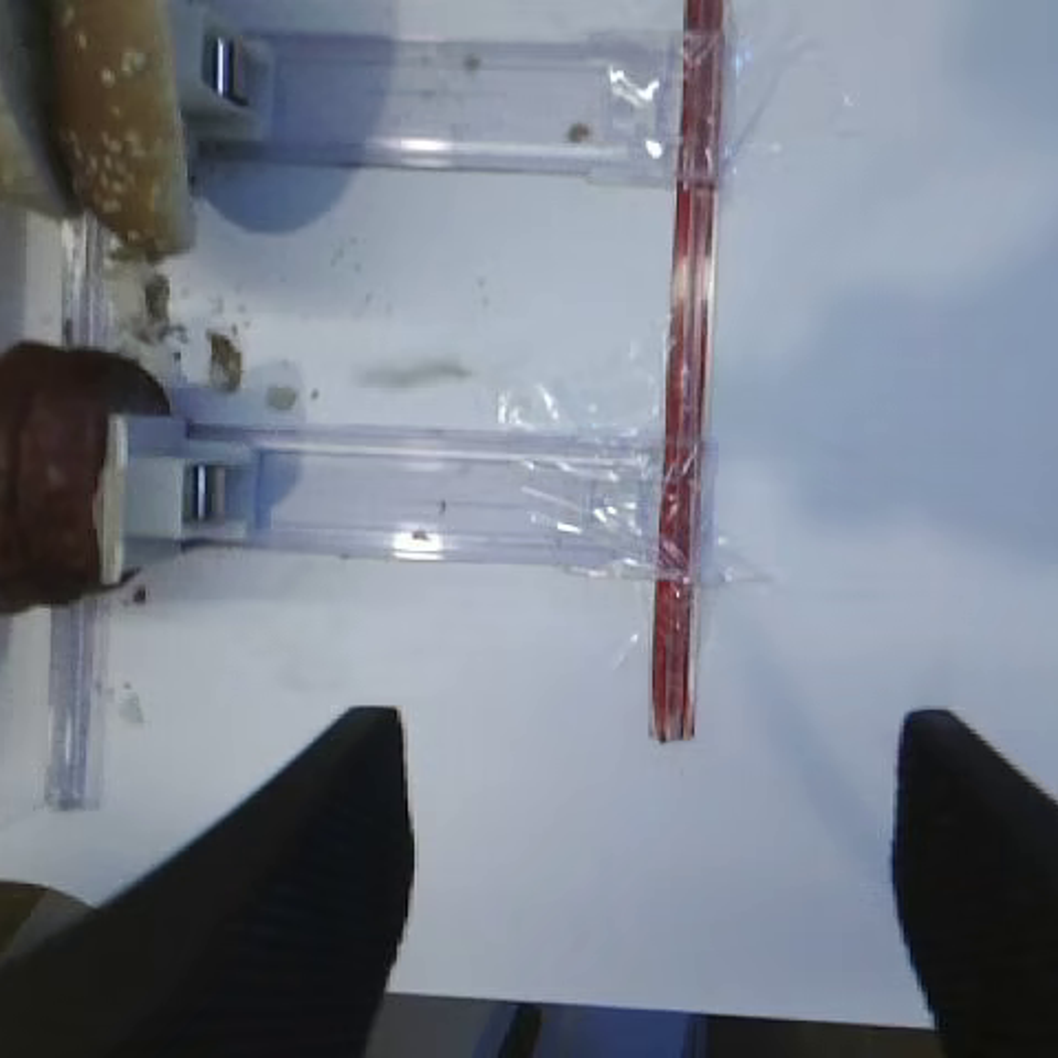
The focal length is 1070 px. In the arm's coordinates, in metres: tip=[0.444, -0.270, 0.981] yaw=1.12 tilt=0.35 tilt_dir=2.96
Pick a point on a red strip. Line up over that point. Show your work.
Red strip: at (695, 243)
Spot straight below the gripper: (710, 590)
Error right in the picture ≈ -0.006 m
Error up in the picture ≈ 0.094 m
Picture right, in the arm's axes = (cos(yaw), sin(yaw)) = (cos(1.12), sin(1.12)) = (0.436, 0.900)
Picture up, in the arm's axes = (-sin(yaw), cos(yaw)) = (-0.900, 0.436)
Move = error right × picture right + error up × picture up = -0.006 × (0.436, 0.900) + 0.094 × (-0.900, 0.436) = (-0.087, 0.036) m
New position = tip + move = (0.444, -0.270) + (-0.087, 0.036) = (0.357, -0.234) m
Distance to move = √((-0.087)² + 0.036²) = 0.094 m
Lined up already (within 0.02 m)? 0.094 ≥ 0.02, so no
